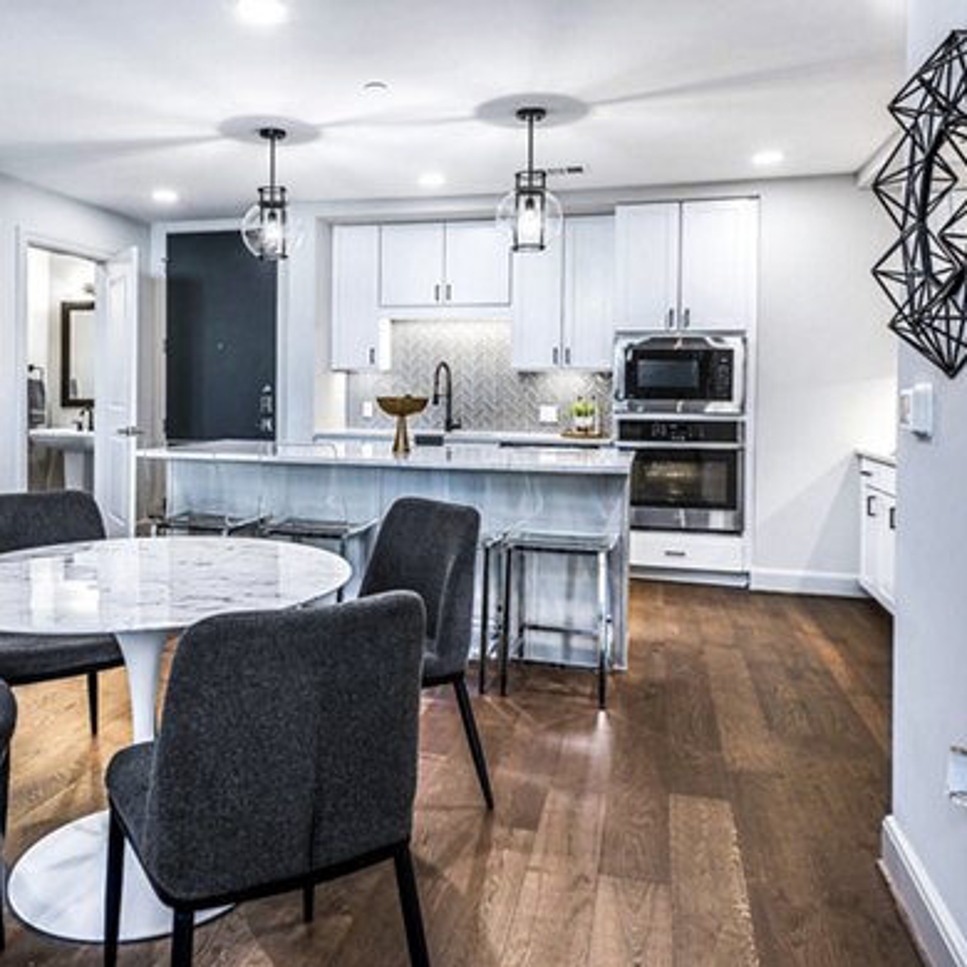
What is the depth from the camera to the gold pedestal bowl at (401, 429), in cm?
434.0
